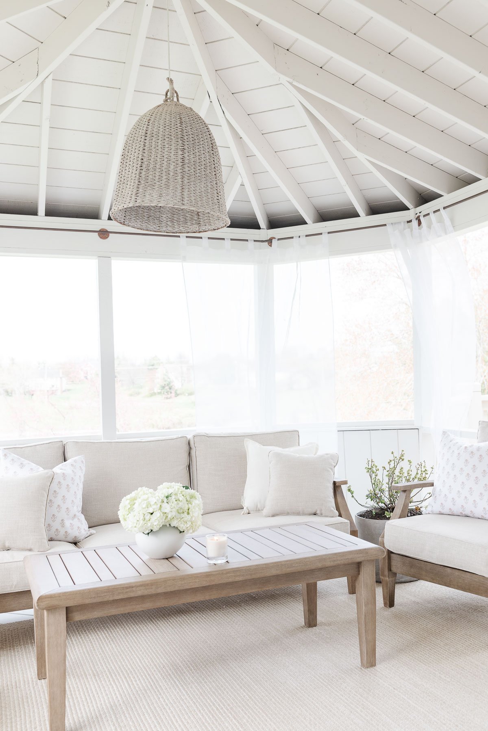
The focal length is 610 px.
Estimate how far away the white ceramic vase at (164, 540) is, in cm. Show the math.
Opposite edges: (138, 547), (186, 534)
Actual span ≈ 20.1 cm
Apparent span = √((186 - 138)² + (547 - 534)²) = 50 px
Depth = focal length · actual span / apparent span = 610 · 20.1 / 50 = 245.2 cm
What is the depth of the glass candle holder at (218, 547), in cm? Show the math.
Opposite edges: (216, 533), (216, 564)
Actual span ≈ 12.2 cm
Apparent span = 564 - 533 = 31 px
Depth = focal length · actual span / apparent span = 610 · 12.2 / 31 = 240.1 cm
